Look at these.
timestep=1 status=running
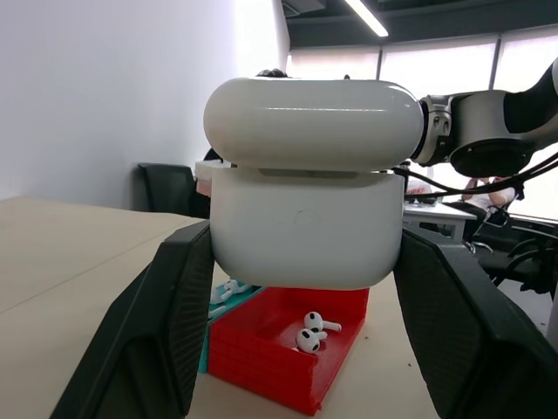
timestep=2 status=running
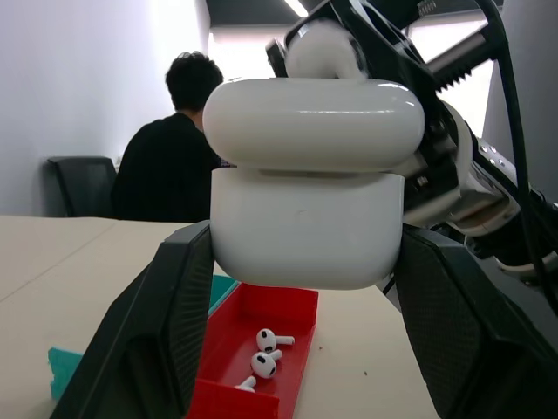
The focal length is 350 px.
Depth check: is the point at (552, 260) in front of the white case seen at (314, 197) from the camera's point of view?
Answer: No.
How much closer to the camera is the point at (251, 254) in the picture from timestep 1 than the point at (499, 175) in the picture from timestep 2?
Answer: 0.135 m.
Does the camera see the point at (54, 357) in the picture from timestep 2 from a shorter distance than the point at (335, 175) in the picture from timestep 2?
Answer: No.
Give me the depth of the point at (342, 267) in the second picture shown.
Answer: Roughly 0.086 m.
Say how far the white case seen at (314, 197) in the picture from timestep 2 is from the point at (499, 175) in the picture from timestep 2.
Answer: Roughly 0.196 m.
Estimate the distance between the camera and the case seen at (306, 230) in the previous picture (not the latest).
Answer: Roughly 0.086 m.
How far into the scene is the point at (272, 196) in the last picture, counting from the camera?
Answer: Roughly 0.085 m.
